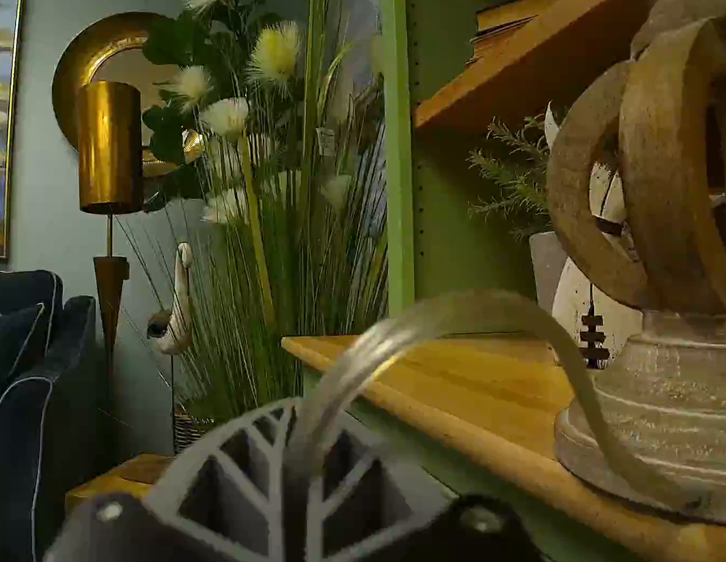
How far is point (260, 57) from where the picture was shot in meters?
0.919

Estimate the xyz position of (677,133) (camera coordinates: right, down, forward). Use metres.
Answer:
(0.095, -0.044, 0.154)

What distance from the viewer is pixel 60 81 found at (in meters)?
1.968

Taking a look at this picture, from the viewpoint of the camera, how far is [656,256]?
17.0 centimetres

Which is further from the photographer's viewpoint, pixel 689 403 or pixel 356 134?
pixel 356 134

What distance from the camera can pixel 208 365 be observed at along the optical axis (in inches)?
49.92

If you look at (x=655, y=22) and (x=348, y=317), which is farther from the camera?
(x=348, y=317)

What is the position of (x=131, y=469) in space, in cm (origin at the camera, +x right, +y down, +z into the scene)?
(-63.7, 53.4, 137.4)

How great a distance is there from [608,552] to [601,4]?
1.309ft

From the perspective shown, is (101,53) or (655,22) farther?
(101,53)

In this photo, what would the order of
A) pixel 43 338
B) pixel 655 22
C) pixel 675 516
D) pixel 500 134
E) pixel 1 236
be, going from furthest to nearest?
1. pixel 1 236
2. pixel 43 338
3. pixel 500 134
4. pixel 655 22
5. pixel 675 516

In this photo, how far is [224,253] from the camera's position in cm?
131.7

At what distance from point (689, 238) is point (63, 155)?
232.7cm

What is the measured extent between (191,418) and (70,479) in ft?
1.396

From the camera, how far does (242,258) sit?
48.50 inches

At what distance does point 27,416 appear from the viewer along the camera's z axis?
1139mm

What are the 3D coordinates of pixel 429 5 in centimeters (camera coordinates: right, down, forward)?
(10.8, -42.2, 78.1)

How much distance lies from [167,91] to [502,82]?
5.143ft

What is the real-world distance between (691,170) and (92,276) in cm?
226.2

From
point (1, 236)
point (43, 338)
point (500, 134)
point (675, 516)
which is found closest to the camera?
point (675, 516)

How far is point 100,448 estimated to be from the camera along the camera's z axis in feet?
5.790

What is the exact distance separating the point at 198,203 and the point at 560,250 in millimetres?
1962

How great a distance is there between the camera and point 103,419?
191.9cm
